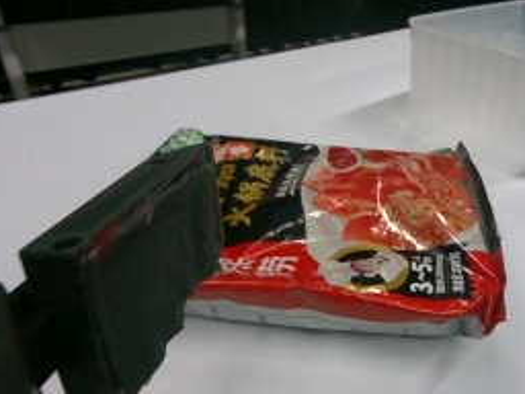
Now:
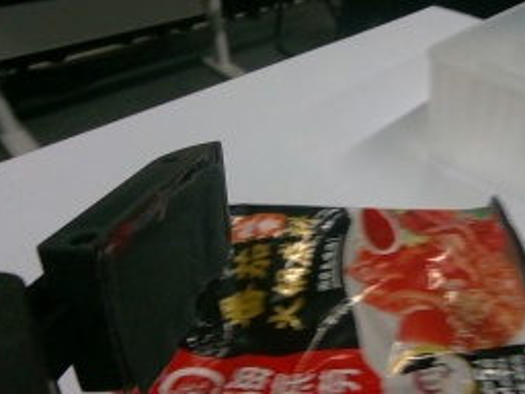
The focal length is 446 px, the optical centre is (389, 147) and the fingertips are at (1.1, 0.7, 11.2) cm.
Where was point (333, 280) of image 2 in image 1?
[290, 191]
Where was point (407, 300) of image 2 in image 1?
[356, 207]
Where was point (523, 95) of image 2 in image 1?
[493, 49]
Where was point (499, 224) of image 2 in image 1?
[461, 163]
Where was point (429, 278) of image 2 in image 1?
[380, 189]
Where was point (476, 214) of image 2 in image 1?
[439, 152]
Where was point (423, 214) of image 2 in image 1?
[388, 152]
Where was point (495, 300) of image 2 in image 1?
[441, 209]
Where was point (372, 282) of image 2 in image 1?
[326, 192]
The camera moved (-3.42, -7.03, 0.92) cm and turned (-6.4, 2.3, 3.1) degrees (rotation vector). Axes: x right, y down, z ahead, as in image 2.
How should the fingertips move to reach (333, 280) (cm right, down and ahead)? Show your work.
In image 1: (290, 191)
Lens distortion: small
Corrected for the turn = (290, 191) rotated by (6.4, -2.3, -3.1) degrees = (273, 147)
Shift in y = 147 − 280 = -133 px
Pixels from centre = 147 − 147 = 0 px
Depth = (focal length × move down − pixels from centre × move ahead) / shift = (446 × (-7.03) − 0 × 0.92) / (-133) = (-3135.38 − 0) / (-133) = -3135.38 / (-133) = 23.6 cm
Right of the camera = (x − centre x) × depth / focal length = (333 − 389) × 23.6 / 446 = -3.0 cm
Down from the camera = (y − centre y) × depth / focal length = (280 − 147) × 23.6 / 446 = 7.0 cm
From the fingertips = (right, down, depth) − fingertips = (-3.0, 7.0, 23.6) − (1.1, 0.7, 11.2) = (-4.1, 6.3, 12.4) cm
Between the fingers? no
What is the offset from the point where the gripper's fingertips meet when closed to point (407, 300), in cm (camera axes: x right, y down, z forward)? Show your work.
In image 1: (356, 207)
Lens distortion: small
Corrected for the turn = (356, 207) rotated by (6.4, -2.3, -3.1) degrees = (340, 159)
Shift in y = 159 − 300 = -141 px
Pixels from centre = 159 − 147 = 12 px
Depth = (focal length × move down − pixels from centre × move ahead) / shift = (446 × (-7.03) − 12 × 0.92) / (-141) = (-3135.38 − 11.04) / (-141) = -3146.42 / (-141) = 22.3 cm
Right of the camera = (x − centre x) × depth / focal length = (407 − 389) × 22.3 / 446 = 0.9 cm
Down from the camera = (y − centre y) × depth / focal length = (300 − 147) × 22.3 / 446 = 7.7 cm
From the fingertips = (right, down, depth) − fingertips = (0.9, 7.7, 22.3) − (1.1, 0.7, 11.2) = (-0.2, 7.0, 11.1) cm
Between the fingers? no
